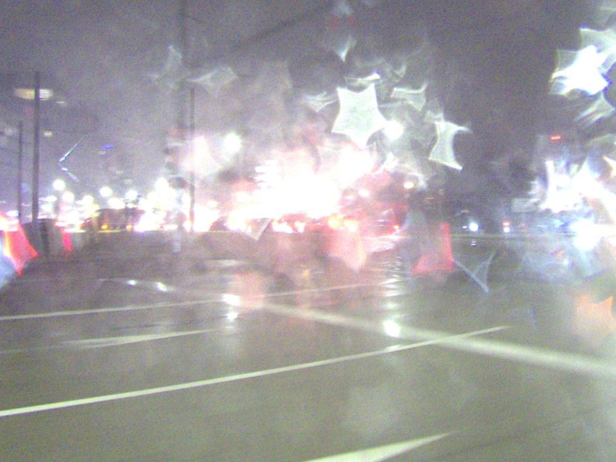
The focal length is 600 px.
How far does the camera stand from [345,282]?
1177 centimetres

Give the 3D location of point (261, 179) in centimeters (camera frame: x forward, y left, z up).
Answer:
(7232, 556, 600)

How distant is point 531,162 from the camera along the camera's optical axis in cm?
4580

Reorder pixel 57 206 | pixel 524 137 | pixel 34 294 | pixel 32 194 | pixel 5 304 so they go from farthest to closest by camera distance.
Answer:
pixel 57 206 > pixel 524 137 > pixel 32 194 > pixel 34 294 > pixel 5 304

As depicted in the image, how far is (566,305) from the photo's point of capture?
943 centimetres

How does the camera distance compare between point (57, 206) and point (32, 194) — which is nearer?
point (32, 194)

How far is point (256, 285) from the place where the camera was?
1130cm

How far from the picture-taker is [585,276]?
13322mm

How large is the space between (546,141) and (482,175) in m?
5.17

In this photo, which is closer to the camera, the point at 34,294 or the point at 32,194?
the point at 34,294

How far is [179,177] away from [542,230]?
3571 centimetres

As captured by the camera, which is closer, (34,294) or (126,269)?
(34,294)

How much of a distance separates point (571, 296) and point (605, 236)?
56.8 m

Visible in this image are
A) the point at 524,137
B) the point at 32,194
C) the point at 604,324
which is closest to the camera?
the point at 604,324

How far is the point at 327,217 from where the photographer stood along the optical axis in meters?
44.4

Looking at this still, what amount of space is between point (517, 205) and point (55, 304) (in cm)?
4239

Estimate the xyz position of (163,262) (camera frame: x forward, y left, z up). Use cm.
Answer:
(1456, 350, -72)

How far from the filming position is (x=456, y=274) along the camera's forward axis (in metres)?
13.5

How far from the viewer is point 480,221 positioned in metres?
47.2

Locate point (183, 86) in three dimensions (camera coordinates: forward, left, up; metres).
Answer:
(17.49, 3.68, 4.09)

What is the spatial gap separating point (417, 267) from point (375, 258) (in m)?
2.02

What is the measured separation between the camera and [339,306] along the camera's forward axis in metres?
8.96

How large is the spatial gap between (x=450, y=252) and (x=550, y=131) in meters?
29.3
